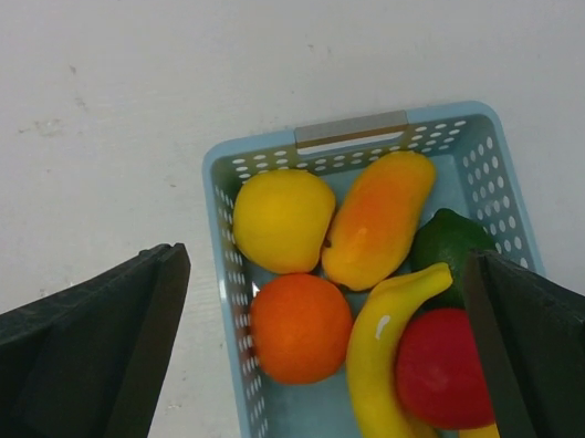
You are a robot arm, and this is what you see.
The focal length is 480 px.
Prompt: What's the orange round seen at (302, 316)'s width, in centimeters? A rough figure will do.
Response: Maybe 7 cm.

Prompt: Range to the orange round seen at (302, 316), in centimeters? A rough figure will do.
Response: The camera is 31 cm from the orange round seen at (302, 316).

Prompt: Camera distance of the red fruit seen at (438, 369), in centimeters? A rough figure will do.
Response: Somewhere near 29 cm.

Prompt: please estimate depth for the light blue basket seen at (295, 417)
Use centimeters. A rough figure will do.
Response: About 36 cm from the camera.

